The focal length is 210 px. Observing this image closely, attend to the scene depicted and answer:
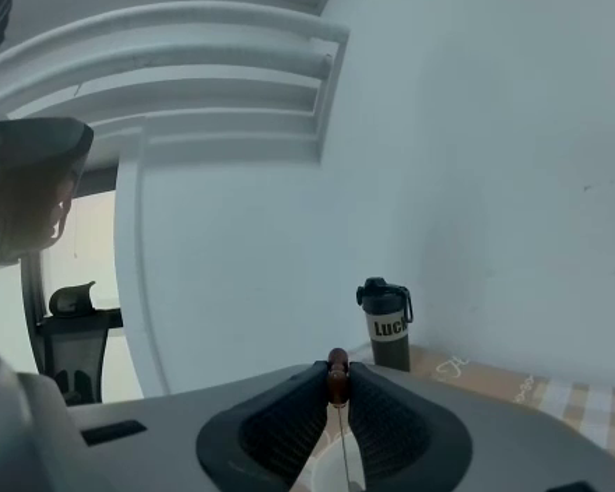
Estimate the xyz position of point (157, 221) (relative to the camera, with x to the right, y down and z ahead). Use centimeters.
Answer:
(-71.5, -12.0, 91.3)

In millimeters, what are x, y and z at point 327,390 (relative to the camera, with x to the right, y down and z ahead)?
(9, 74, 95)

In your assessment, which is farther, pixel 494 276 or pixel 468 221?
pixel 468 221

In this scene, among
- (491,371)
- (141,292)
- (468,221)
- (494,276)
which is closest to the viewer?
(491,371)

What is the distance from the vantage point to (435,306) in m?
0.469

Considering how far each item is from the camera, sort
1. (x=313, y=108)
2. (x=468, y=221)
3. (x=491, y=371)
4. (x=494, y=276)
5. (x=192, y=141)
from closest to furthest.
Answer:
(x=491, y=371) < (x=494, y=276) < (x=468, y=221) < (x=192, y=141) < (x=313, y=108)

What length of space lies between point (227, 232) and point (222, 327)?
446 millimetres

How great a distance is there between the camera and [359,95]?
28.03 inches

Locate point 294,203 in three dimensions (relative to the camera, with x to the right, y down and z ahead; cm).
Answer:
(-7.1, -22.1, 109.2)

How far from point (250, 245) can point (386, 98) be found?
826 millimetres

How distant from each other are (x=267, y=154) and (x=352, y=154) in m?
0.501

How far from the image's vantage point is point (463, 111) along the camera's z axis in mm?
346

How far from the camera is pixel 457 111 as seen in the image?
0.360 meters

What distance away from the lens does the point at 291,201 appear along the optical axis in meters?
1.088

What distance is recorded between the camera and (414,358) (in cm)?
40.9

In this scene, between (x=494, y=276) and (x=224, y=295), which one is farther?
(x=224, y=295)

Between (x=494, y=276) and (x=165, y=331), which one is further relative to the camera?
(x=165, y=331)

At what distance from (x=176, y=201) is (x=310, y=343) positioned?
960 mm

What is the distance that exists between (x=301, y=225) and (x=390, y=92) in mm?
713

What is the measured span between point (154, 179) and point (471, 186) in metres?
1.257

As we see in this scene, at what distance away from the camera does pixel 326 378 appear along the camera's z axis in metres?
0.097

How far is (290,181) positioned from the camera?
1102 millimetres

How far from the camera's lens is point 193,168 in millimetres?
988
